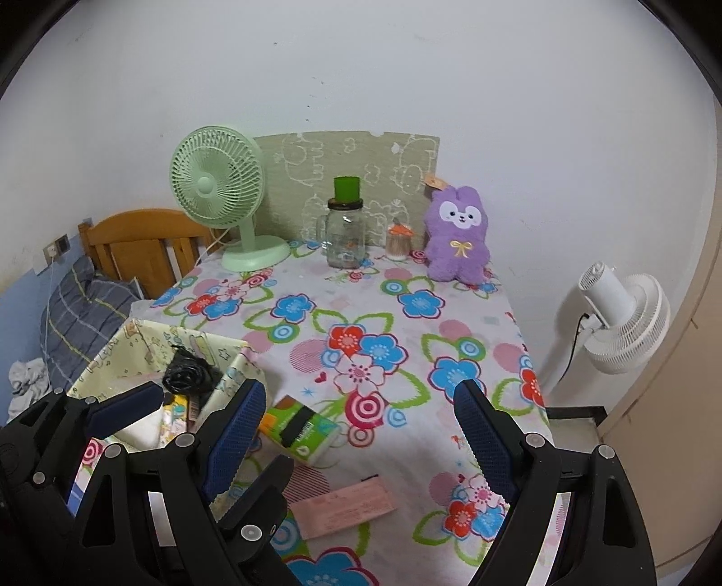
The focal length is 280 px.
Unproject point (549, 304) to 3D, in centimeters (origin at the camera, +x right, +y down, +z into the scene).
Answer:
(56.6, -1.2, 68.4)

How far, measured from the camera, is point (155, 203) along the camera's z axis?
0.71 m

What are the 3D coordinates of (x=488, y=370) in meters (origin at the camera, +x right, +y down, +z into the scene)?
(0.181, 0.086, 0.353)

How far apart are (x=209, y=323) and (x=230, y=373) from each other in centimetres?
25.6

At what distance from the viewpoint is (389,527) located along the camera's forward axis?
194 millimetres

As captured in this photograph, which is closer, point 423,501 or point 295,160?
point 423,501

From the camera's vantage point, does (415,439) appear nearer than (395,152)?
Yes

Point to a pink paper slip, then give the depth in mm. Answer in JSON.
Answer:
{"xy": [343, 505], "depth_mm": 205}

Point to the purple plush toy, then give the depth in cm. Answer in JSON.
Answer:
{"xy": [458, 235], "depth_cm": 51.5}

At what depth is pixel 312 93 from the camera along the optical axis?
49.3 centimetres

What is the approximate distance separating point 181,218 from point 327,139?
50.1 cm

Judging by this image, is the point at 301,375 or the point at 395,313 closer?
the point at 301,375

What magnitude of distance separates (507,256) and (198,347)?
69.6cm

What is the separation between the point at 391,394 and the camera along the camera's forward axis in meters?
0.33

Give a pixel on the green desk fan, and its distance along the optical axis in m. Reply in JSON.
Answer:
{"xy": [219, 189], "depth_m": 0.431}

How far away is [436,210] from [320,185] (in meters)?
0.29

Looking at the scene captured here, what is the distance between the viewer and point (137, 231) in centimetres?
74.3

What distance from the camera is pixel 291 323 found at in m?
0.44

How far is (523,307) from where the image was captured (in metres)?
0.71

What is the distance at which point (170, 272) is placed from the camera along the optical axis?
85.0 centimetres

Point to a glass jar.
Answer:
(345, 239)

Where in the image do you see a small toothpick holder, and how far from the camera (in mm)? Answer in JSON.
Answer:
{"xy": [400, 241], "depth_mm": 589}
